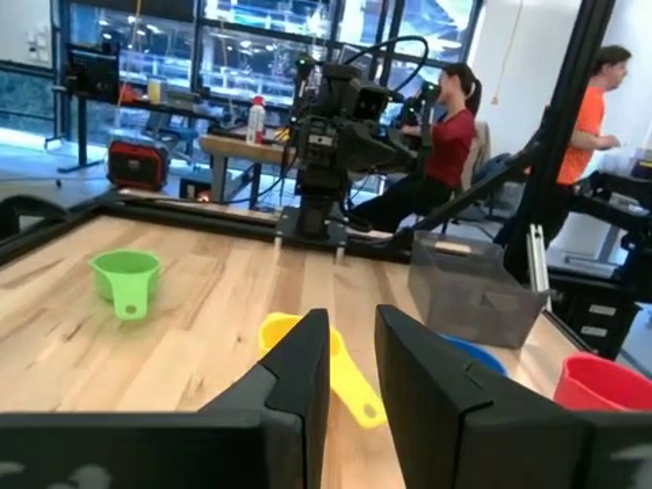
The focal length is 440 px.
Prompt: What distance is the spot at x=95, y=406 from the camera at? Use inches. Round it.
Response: Approximately 13 in

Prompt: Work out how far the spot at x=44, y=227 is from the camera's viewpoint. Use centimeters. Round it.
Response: Approximately 61 cm

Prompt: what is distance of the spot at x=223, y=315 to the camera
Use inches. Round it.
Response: Approximately 19 in

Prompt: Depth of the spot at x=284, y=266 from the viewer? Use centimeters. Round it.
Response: Approximately 67 cm

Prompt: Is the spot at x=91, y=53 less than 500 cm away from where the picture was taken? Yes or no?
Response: Yes

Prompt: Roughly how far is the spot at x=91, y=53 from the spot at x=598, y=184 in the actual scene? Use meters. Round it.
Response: Approximately 3.49 m

